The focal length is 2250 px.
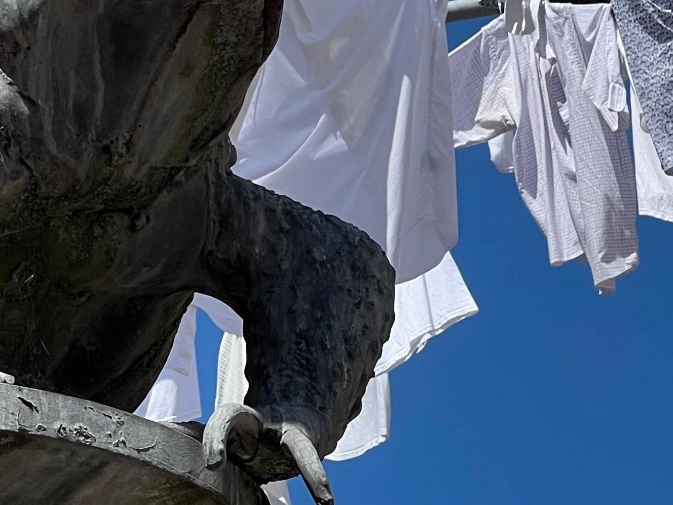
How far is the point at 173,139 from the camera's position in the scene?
3637 mm

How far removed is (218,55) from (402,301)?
16.9 ft

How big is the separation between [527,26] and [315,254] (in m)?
4.55

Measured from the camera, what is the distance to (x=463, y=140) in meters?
9.13

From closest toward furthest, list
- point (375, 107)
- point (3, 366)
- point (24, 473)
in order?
point (24, 473) < point (3, 366) < point (375, 107)

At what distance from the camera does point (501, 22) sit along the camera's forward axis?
907cm

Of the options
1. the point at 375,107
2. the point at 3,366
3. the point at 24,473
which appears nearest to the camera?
the point at 24,473

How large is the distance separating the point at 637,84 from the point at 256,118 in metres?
1.36

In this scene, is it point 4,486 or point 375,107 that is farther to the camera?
point 375,107

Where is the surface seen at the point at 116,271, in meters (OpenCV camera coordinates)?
(-0.37, 0.03, 3.82)

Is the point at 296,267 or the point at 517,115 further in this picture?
the point at 517,115

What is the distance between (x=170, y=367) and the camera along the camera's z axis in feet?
27.5

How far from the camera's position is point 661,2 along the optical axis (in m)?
8.04

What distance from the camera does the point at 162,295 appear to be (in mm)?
3963

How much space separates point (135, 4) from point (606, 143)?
17.7 ft

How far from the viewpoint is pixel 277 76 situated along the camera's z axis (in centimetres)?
809

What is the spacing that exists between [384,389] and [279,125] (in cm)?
117

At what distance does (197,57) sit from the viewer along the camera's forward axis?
11.7 ft

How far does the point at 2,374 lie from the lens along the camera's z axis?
3.15 meters

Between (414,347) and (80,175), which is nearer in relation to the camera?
(80,175)

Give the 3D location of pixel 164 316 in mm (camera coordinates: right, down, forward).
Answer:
(-307, 114, 4032)

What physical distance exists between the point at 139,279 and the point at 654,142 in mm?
4354

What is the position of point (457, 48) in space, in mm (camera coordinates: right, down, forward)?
(500, -839, 9277)
